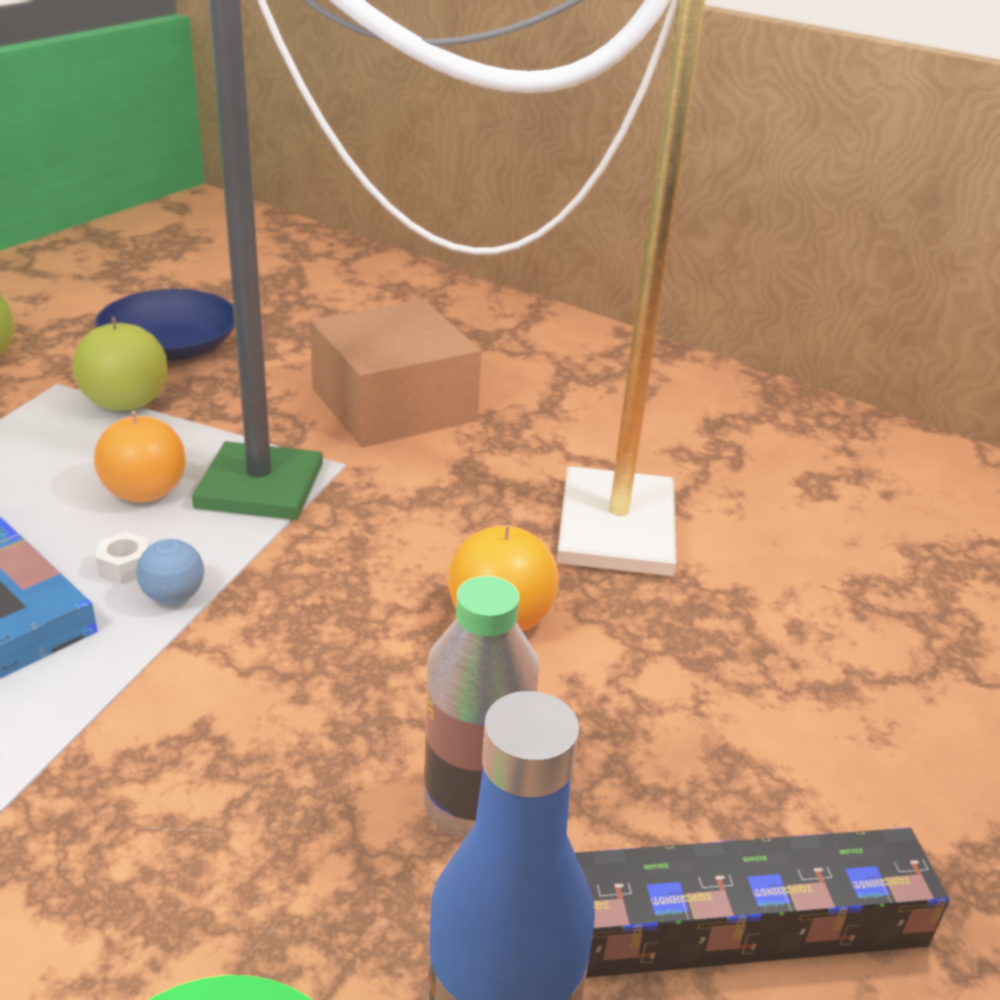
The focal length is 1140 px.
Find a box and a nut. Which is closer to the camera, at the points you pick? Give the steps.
Box: pixel (394, 371), depth ≈ 90.2 cm
Nut: pixel (120, 557), depth ≈ 76.0 cm
Depths: 76.0 < 90.2
Closer to the camera: nut
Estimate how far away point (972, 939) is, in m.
0.577
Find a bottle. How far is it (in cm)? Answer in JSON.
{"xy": [516, 869], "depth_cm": 38.0}
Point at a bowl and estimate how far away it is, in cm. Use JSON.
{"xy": [175, 319], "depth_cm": 108.3}
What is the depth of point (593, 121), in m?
1.068
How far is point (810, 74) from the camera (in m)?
0.937
